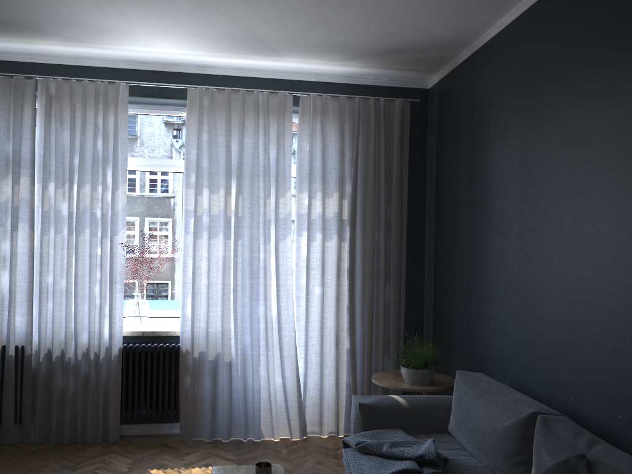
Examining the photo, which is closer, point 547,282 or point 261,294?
point 547,282

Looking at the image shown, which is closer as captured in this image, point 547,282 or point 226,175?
point 547,282

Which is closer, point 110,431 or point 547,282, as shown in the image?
point 547,282

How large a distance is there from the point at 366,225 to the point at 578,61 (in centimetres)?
215

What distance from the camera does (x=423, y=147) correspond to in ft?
15.7

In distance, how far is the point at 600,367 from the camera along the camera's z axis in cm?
250

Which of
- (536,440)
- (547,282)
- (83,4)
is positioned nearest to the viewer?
(536,440)

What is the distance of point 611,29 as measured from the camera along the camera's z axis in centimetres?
247

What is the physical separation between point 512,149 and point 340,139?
155cm

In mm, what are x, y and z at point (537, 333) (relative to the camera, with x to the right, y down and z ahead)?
(1222, 484, 3013)

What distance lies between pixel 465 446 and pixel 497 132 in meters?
1.94

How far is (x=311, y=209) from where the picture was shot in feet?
14.5

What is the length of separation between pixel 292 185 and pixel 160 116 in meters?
1.27

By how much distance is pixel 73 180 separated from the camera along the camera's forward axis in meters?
4.15

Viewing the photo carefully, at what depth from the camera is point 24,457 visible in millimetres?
3877

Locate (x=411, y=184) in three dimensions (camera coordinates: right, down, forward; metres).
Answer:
(0.83, -0.53, 4.77)

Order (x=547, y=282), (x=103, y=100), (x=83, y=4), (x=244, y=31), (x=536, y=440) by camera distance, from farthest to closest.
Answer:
(x=103, y=100)
(x=244, y=31)
(x=83, y=4)
(x=547, y=282)
(x=536, y=440)

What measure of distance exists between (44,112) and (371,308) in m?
2.94

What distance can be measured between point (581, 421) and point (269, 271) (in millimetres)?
2454

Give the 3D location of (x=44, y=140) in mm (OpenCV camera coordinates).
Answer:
(-2043, -792, 4113)

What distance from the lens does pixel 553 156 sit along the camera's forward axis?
2903 mm

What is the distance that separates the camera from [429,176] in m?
4.74

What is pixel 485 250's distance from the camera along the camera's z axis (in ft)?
12.0
